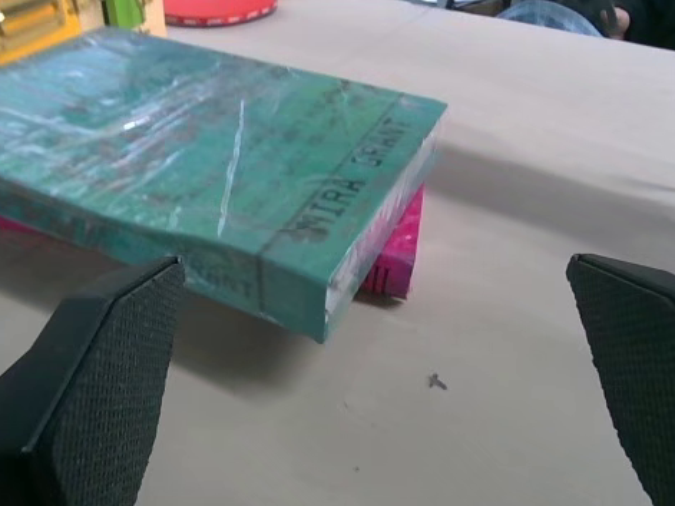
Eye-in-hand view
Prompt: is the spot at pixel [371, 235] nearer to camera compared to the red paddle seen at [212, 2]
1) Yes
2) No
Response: 1)

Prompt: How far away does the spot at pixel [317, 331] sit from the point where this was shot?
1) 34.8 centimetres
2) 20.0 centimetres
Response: 2)

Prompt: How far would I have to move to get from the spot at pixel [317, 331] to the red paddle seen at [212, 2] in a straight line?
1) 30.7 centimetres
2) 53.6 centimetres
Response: 2)

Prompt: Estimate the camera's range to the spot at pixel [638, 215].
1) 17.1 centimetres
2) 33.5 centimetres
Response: 2)

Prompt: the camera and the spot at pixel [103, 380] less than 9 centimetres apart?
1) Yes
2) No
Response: 1)

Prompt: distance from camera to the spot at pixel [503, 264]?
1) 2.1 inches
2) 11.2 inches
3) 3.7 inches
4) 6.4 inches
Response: 2)

